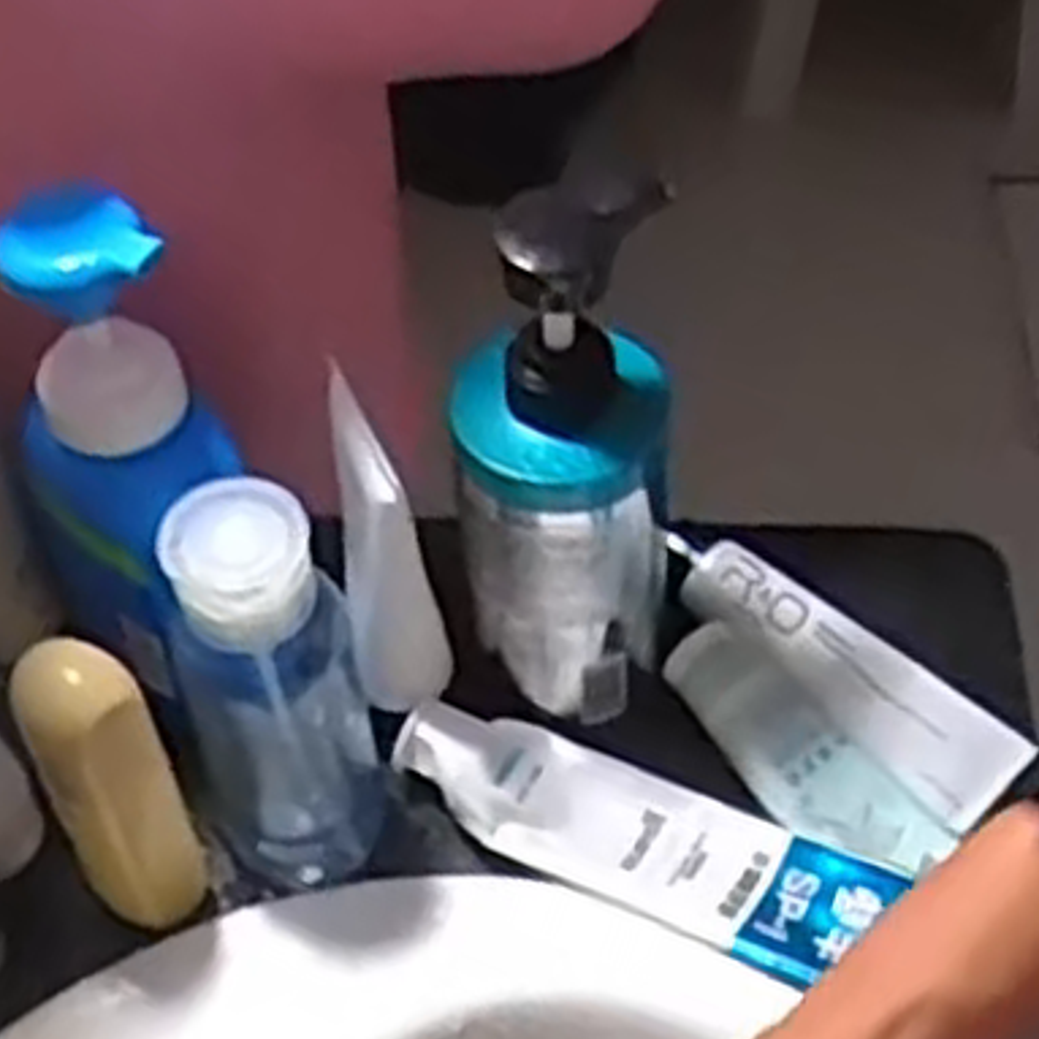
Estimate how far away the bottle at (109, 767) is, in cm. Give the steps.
Edges: (46, 640), (173, 931)
Physical size: about 10.4 cm
Size in the image = sqrt((173 - 46)^2 + (931 - 640)^2) = 318 px
Focal length: about 1810 px
Depth = focal length * physical size / size in the image = 1810 * 10.4 / 318 = 59.2 cm
